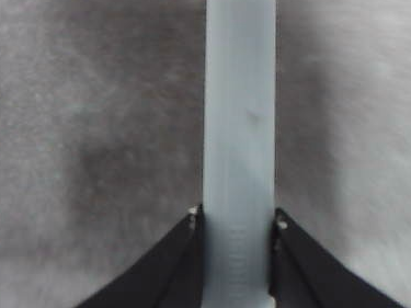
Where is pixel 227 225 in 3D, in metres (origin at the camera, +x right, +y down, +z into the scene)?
(0.005, 0.017, 0.121)

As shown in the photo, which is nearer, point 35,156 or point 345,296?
point 345,296

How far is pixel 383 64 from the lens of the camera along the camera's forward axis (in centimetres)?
19.0

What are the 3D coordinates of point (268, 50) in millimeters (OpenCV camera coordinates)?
(15, -25, 119)

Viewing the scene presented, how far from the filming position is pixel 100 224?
0.555 ft

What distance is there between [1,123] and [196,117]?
0.214 feet

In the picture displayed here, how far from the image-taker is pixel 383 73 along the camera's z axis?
0.19m

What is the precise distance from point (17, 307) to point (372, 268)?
11.8cm

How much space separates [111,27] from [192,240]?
0.326ft

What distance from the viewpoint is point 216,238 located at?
12.2 cm

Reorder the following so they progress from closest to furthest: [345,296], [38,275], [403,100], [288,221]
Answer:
[345,296]
[288,221]
[38,275]
[403,100]

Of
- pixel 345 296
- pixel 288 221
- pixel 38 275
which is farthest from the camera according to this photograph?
pixel 38 275

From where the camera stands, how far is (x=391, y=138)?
0.18 m

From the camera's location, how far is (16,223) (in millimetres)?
167

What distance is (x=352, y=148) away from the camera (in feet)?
0.60

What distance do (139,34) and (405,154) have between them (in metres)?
0.11

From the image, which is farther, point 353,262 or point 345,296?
point 353,262

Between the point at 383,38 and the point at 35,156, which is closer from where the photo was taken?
the point at 35,156

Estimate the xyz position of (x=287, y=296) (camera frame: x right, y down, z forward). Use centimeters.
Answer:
(1.8, 3.1, 10.9)

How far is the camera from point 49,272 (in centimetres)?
16.5

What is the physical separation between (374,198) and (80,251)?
0.341 ft

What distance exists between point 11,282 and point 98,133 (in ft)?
0.18

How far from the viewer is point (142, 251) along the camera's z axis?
0.555 feet
